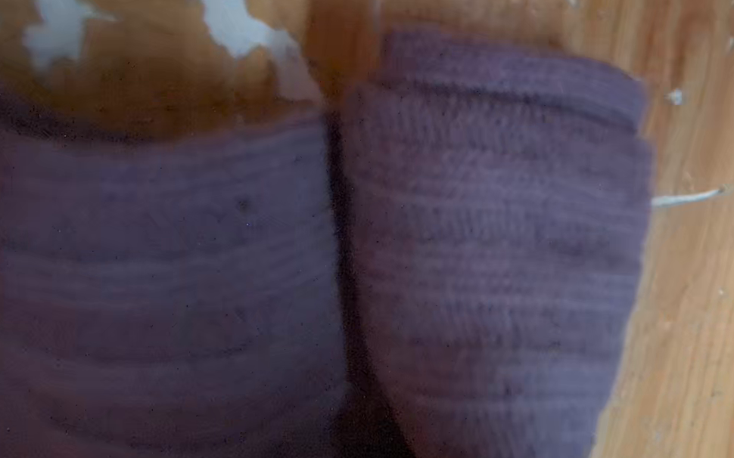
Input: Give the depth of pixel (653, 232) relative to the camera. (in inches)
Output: 4.0
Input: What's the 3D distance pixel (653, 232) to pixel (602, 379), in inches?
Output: 1.9
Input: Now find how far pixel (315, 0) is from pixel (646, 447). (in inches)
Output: 4.9
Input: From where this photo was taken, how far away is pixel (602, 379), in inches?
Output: 2.7
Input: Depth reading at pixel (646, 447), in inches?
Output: 4.9
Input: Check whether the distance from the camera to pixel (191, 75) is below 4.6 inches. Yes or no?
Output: yes
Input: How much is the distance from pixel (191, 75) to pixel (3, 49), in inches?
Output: 0.8
